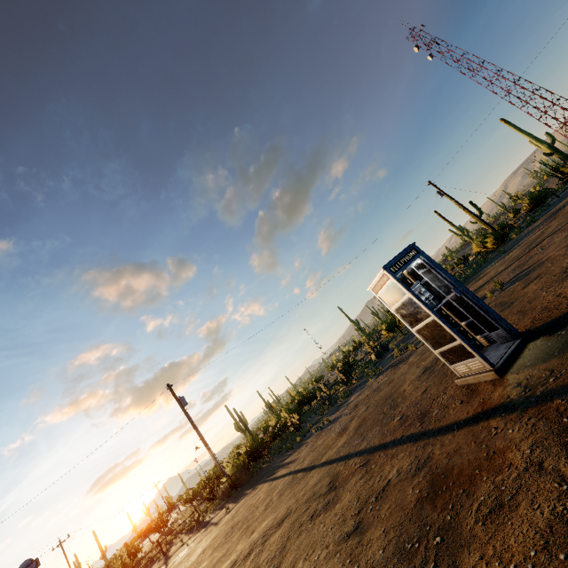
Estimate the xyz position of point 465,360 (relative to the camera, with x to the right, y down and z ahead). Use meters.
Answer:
(3.43, 1.45, 5.37)

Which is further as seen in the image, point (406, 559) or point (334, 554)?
point (334, 554)

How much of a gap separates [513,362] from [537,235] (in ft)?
45.9

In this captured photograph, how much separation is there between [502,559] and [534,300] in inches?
250

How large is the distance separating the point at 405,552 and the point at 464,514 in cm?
79

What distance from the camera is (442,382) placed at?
6.75 metres

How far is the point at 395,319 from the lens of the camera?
100 ft

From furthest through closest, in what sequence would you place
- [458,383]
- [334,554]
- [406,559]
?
[458,383]
[334,554]
[406,559]

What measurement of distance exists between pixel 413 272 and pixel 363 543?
4994mm

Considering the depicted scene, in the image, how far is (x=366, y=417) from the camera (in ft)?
30.7

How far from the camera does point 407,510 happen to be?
3711mm

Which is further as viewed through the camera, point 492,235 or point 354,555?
point 492,235

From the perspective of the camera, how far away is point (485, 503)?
289 cm

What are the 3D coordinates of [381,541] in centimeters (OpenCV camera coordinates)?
(121, 322, 355)

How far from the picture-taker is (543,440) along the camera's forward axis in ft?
9.75

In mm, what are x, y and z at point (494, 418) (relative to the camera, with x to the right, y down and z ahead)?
(2935, 1872, 3955)

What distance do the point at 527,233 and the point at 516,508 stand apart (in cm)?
2164

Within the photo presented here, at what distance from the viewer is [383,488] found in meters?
4.64

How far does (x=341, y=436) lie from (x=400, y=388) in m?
2.62

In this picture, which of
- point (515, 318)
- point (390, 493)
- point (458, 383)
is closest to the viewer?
point (390, 493)

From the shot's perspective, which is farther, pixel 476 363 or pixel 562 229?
pixel 562 229

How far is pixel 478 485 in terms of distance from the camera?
3162 millimetres

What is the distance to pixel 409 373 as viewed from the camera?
402 inches
